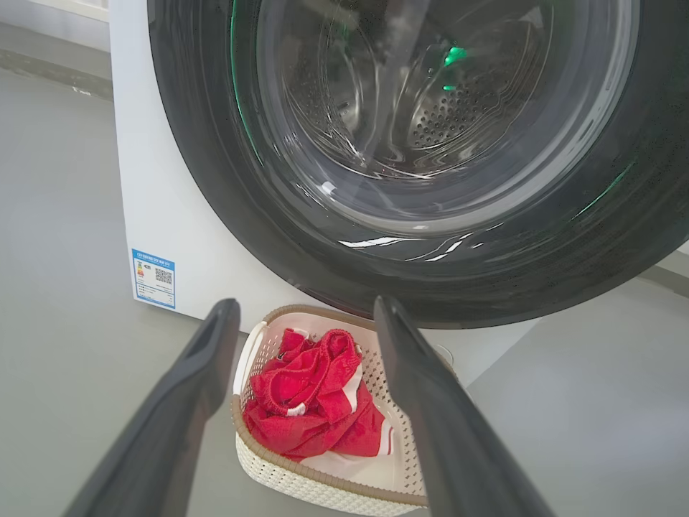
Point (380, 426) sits 46.9 cm from the camera.
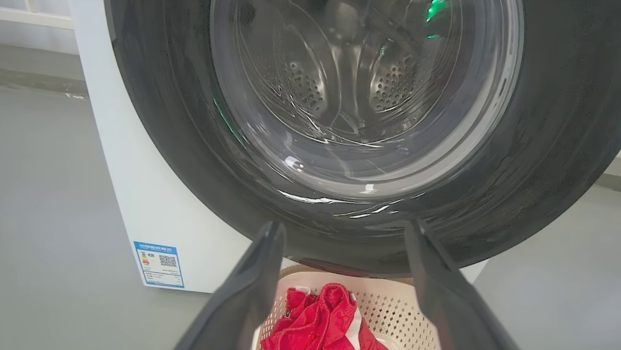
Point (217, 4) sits 33.0 cm from the camera.
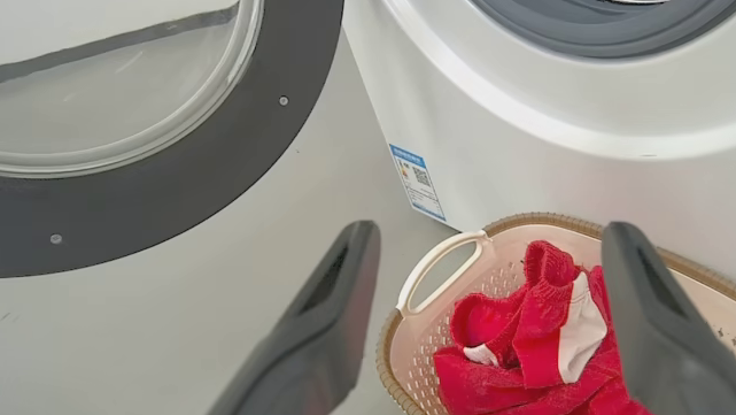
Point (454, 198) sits 66.5 cm from the camera.
